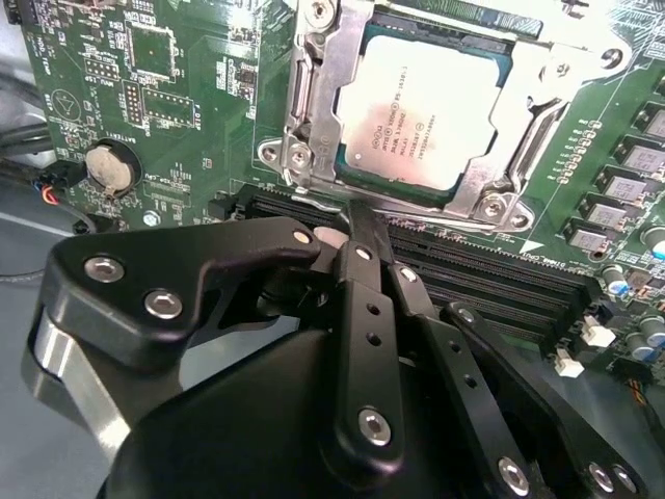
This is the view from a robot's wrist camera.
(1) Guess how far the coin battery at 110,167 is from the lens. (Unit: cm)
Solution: 16.8
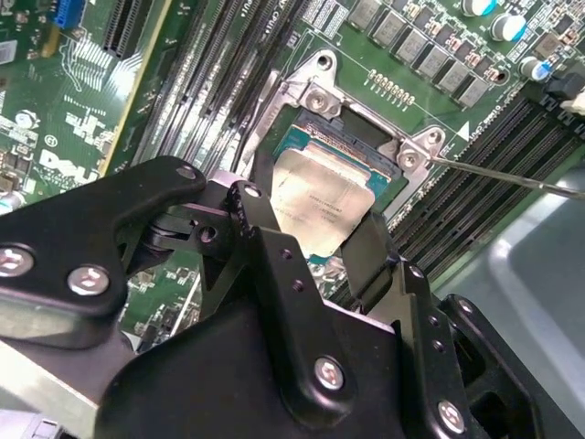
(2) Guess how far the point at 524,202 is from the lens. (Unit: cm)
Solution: 17.0
